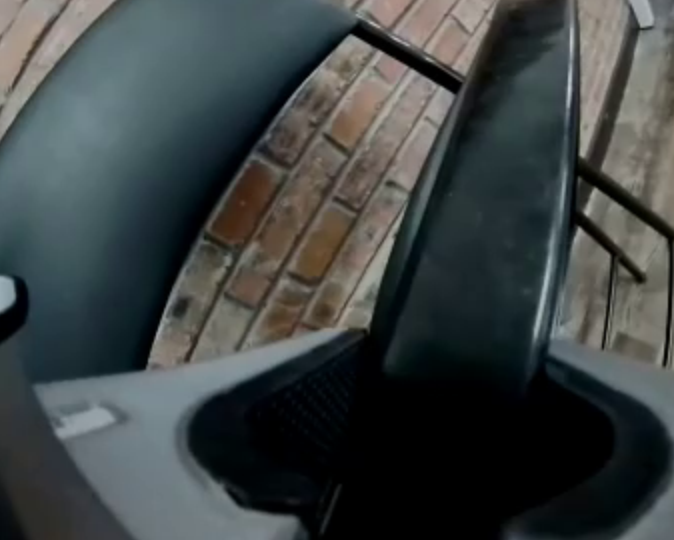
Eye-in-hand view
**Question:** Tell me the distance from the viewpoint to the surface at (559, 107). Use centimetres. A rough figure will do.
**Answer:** The range from the camera to the surface at (559, 107) is 8 centimetres.

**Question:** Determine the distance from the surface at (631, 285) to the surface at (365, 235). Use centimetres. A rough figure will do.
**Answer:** From the surface at (631, 285) to the surface at (365, 235) it is 62 centimetres.

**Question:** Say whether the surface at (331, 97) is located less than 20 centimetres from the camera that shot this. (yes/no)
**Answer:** No.

